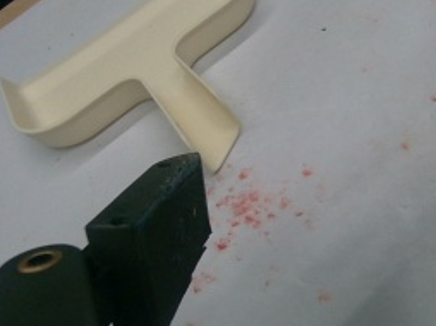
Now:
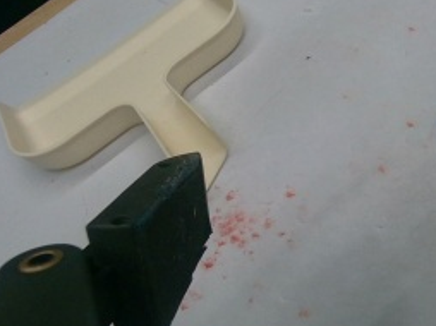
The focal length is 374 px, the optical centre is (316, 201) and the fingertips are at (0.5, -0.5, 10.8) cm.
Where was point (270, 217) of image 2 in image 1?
[286, 196]
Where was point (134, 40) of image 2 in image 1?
[140, 12]
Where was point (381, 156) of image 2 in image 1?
[405, 133]
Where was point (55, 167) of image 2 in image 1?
[61, 144]
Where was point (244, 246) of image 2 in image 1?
[259, 226]
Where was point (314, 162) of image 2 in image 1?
[333, 138]
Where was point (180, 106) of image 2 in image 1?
[190, 80]
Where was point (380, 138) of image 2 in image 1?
[402, 113]
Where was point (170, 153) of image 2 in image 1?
[181, 129]
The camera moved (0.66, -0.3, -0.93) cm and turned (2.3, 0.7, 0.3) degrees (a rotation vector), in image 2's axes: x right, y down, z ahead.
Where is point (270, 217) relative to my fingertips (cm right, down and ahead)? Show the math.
Match in image 1: (286, 196)
Lens distortion: small, but the parallax is too slight for a reliable depth
Depth by eye ≈ 18.0 cm
Right of the camera = (x - centre x) * depth / focal length = (270 - 316) * 18.0 / 374 = -2.2 cm
Down from the camera = (y - centre y) * depth / focal length = (217 - 201) * 18.0 / 374 = 0.8 cm
Offset = (right, down, depth) - fingertips = (-2.2, 0.8, 18.0) - (0.5, -0.5, 10.8) = (-2.7, 1.3, 7.2) cm
Would closing now pinch that exact spot? no
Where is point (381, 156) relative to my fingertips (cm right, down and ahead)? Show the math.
Match in image 1: (405, 133)
Lens distortion: small
Without the rotation = (405, 133) rotated by (-2.3, -0.7, -0.3) degrees = (399, 148)
Shift in x = 399 - 381 = 18 px
Pixels from centre = 399 - 316 = 83 px
Depth = (focal length * move right - pixels from centre * move ahead) / shift = (374 * 0.66 - 83 * (-0.93)) / 18 = (246.84 - (-77.19)) / 18 = 324.03 / 18 = 18.0 cm
Right of the camera = (x - centre x) * depth / focal length = (381 - 316) * 18.0 / 374 = 3.1 cm
Down from the camera = (y - centre y) * depth / focal length = (156 - 201) * 18.0 / 374 = -2.2 cm
Offset = (right, down, depth) - fingertips = (3.1, -2.2, 18.0) - (0.5, -0.5, 10.8) = (2.6, -1.7, 7.2) cm
Would closing now pinch that exact spot? no
